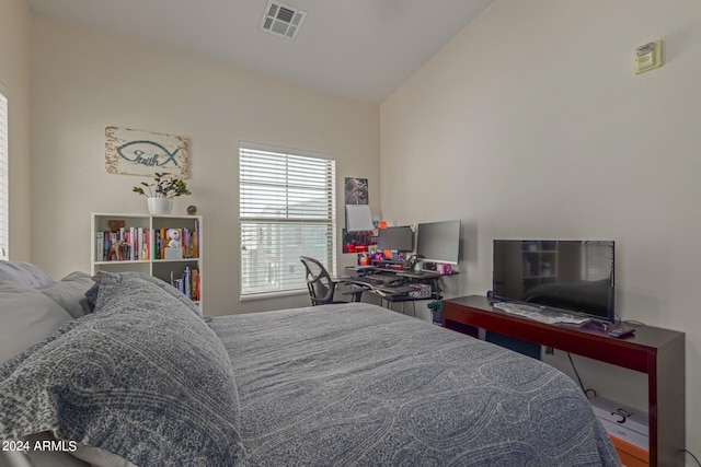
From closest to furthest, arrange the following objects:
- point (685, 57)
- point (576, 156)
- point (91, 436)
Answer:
1. point (91, 436)
2. point (685, 57)
3. point (576, 156)

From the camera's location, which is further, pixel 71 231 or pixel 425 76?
pixel 425 76

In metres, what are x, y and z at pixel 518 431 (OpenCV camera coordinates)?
(0.47, 0.56, 0.91)

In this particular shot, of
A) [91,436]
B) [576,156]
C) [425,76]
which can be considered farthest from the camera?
[425,76]

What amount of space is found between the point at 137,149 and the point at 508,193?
3.26m

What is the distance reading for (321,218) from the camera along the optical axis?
3.95m

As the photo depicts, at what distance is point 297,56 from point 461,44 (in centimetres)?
163

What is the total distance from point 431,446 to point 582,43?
2728 mm

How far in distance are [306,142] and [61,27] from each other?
2.25m

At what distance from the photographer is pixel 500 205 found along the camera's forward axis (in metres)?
2.81

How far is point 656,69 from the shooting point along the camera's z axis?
74.5 inches

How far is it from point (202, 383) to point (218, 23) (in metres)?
3.08

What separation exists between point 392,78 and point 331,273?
8.02 ft

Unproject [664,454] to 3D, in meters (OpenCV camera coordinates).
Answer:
(1.55, 1.09, 1.60)

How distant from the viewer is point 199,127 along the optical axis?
3.17 metres

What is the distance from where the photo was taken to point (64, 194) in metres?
2.62

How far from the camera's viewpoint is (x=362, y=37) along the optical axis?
312 centimetres

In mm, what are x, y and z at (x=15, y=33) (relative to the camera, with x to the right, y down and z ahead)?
(-2326, -1393, 2252)

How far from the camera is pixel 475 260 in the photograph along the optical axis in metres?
3.03

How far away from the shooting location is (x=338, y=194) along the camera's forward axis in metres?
4.02

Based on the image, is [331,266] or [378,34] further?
[331,266]

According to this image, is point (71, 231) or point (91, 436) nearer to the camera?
point (91, 436)

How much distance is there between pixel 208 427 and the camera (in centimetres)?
63
